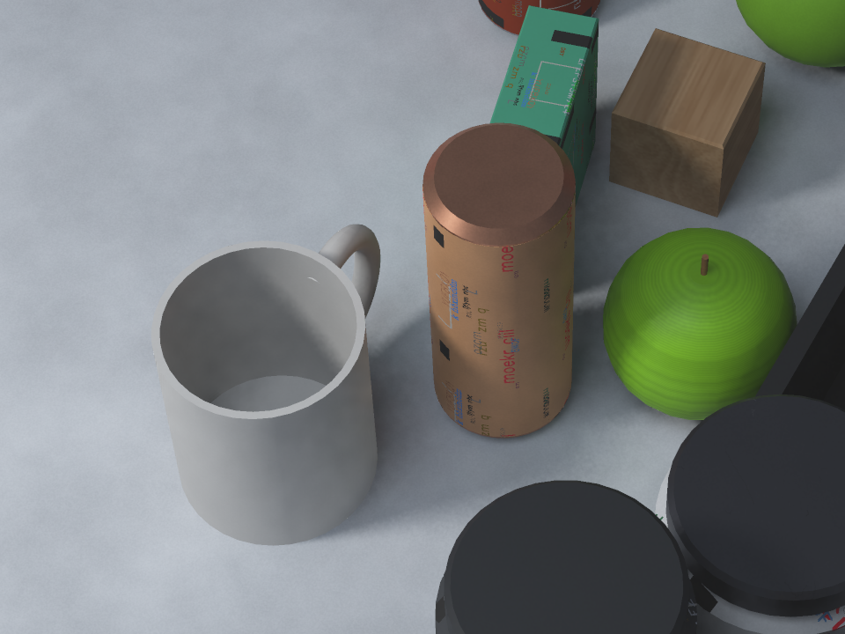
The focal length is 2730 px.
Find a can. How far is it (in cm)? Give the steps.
Position in the image: (500, 277)
Edge pixels: (428, 280), (573, 280)
Size in the image = 573 - 428 = 145 px
Physical size ≈ 5.2 cm
Distance = focal length × physical size / size in the image = 2730 × 5.2 / 145 = 97.9 cm
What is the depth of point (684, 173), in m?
1.080
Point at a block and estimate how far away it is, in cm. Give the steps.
Position in the image: (686, 121)
Edge pixels: (659, 197), (710, 46)
Size in the image = √((710 - 659)² + (197 - 46)²) = 159 px
Physical size ≈ 6.4 cm
Distance = focal length × physical size / size in the image = 2730 × 6.4 / 159 = 109.9 cm
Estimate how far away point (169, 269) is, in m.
1.090
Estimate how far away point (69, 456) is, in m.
1.042
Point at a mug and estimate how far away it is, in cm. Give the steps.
Position in the image: (265, 359)
Edge pixels: (265, 241), (265, 544)
Size in the image = 544 - 241 = 303 px
Physical size ≈ 11.6 cm
Distance = focal length × physical size / size in the image = 2730 × 11.6 / 303 = 104.5 cm
